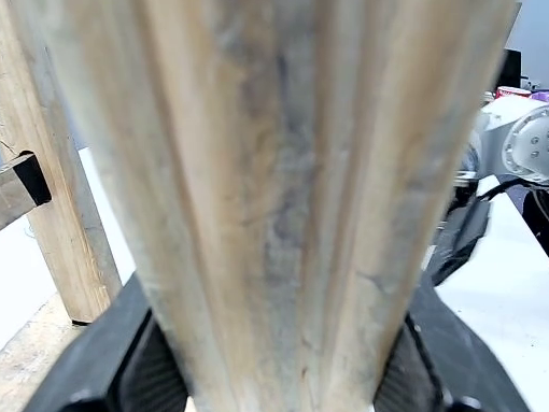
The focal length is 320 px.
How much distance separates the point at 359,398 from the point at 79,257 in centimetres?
21.9

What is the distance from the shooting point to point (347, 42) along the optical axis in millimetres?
40

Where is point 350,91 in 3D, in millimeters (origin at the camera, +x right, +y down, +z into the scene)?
(10, -14, 43)

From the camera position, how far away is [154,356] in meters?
0.060

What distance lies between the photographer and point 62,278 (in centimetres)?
22.9

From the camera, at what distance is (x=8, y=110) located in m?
0.202

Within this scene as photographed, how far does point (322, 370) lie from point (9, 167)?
217mm

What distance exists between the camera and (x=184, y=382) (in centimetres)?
7.0

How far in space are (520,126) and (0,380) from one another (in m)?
0.409

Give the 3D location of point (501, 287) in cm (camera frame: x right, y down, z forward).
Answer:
(23.3, 8.4, 32.0)

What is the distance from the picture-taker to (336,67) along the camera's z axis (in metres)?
0.041

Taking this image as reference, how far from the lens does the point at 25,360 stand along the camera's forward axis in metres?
0.226

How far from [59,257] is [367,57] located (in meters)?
0.249

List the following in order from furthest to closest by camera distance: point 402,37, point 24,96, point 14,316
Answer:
1. point 14,316
2. point 24,96
3. point 402,37

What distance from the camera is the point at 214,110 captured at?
4.4 cm

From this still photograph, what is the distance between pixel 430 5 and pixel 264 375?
66 millimetres

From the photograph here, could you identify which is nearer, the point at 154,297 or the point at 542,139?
the point at 154,297

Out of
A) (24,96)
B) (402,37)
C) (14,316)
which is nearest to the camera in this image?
(402,37)

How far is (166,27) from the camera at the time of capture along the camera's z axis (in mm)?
41

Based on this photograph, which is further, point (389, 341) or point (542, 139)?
point (542, 139)

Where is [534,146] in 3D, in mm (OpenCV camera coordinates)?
(199, -45, 247)

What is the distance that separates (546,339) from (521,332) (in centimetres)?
2.0

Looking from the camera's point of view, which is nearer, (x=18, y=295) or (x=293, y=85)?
(x=293, y=85)
